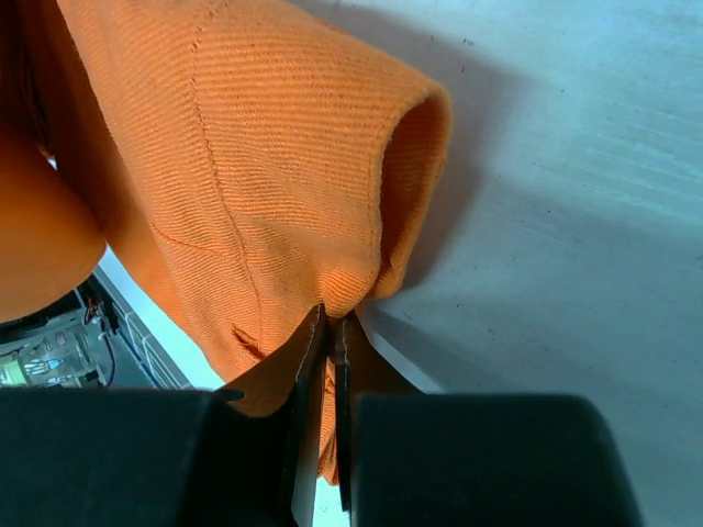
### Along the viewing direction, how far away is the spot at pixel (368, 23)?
~104 millimeters.

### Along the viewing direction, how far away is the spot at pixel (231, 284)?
~163 millimeters.

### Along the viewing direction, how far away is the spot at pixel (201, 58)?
~105 millimeters.

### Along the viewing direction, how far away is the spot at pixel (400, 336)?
~141 millimeters.

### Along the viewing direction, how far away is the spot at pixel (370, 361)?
~95 millimeters.

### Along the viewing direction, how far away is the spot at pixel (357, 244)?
~111 millimeters.

